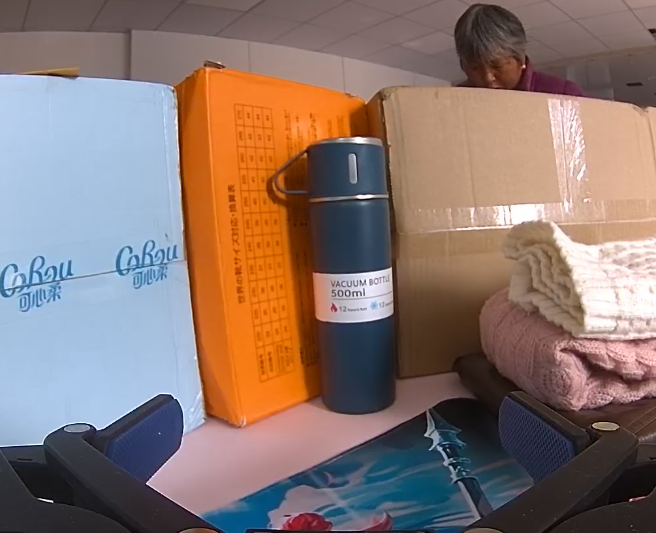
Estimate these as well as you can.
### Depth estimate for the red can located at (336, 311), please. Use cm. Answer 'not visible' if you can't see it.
not visible

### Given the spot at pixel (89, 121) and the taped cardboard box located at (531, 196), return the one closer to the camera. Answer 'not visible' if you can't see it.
the spot at pixel (89, 121)

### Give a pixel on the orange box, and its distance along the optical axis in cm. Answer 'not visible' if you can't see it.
(263, 248), 39.7cm

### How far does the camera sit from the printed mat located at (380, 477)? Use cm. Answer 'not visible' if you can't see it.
28.3cm

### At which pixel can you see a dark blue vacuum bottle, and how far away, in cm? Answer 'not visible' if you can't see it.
(351, 281), 38.1cm

